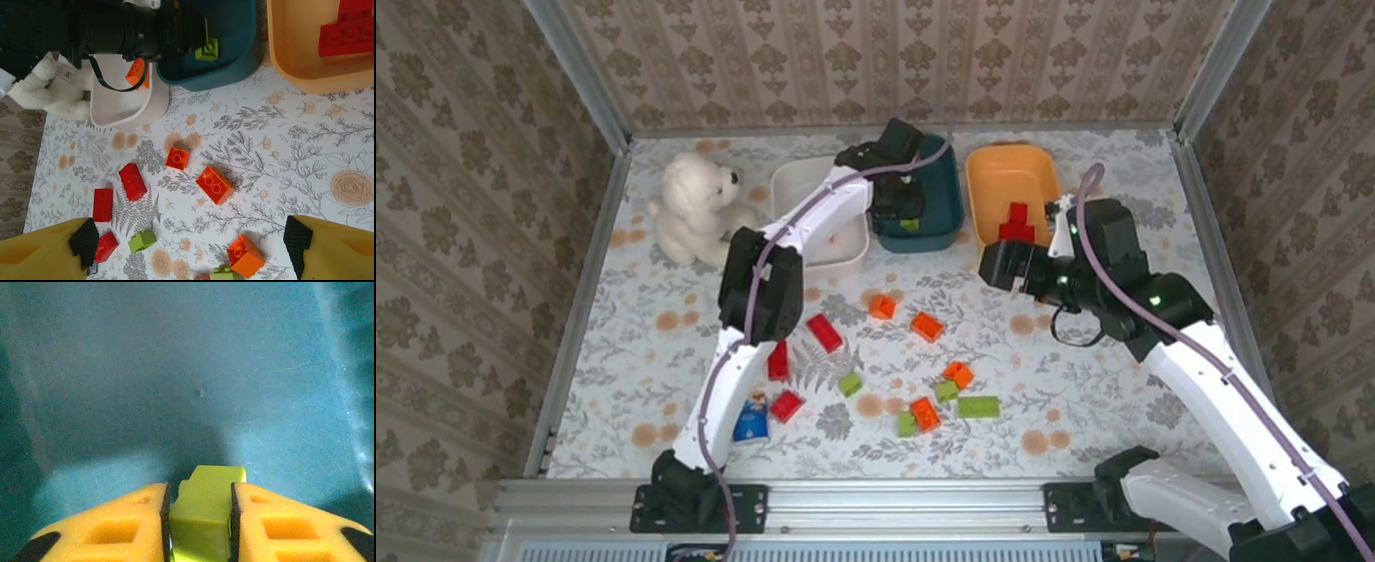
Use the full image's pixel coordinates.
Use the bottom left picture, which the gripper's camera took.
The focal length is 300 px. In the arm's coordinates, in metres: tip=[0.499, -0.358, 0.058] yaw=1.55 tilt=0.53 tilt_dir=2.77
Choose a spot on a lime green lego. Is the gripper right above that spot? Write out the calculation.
Lime green lego: at (206, 512)
Spot straight below the gripper: (199, 497)
Offset right in the image ≈ 0.000 m
Offset up in the image ≈ -0.001 m
Image right, in the arm's axes = (cos(yaw), sin(yaw)) = (cos(1.55), sin(1.55)) = (0.021, 1.000)
Image up, in the arm's axes = (-sin(yaw), cos(yaw)) = (-1.000, 0.021)
Move = offset right * image right + offset up * image up = 0.000 * (0.021, 1.000) + (-0.001) * (-1.000, 0.021) = (0.001, 0.000) m
New position = tip + move = (0.499, -0.358) + (0.001, 0.000) = (0.500, -0.358) m
Distance to move = sqrt(0.001^2 + 0.000^2) = 0.001 m
Lined up (within 0.02 m)? 0.001 < 0.02, so yes
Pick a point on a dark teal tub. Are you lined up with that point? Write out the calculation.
Dark teal tub: at (176, 343)
Spot straight below the gripper: (199, 497)
Offset right in the image ≈ -0.003 m
Offset up in the image ≈ 0.054 m
Image right, in the arm's axes = (cos(yaw), sin(yaw)) = (cos(1.55), sin(1.55)) = (0.021, 1.000)
Image up, in the arm's axes = (-sin(yaw), cos(yaw)) = (-1.000, 0.021)
Move = offset right * image right + offset up * image up = -0.003 * (0.021, 1.000) + 0.054 * (-1.000, 0.021) = (-0.054, -0.002) m
New position = tip + move = (0.499, -0.358) + (-0.054, -0.002) = (0.445, -0.360) m
Distance to move = sqrt((-0.054)^2 + (-0.002)^2) = 0.054 m
Lined up (within 0.02 m)? 0.054 >= 0.02, so no
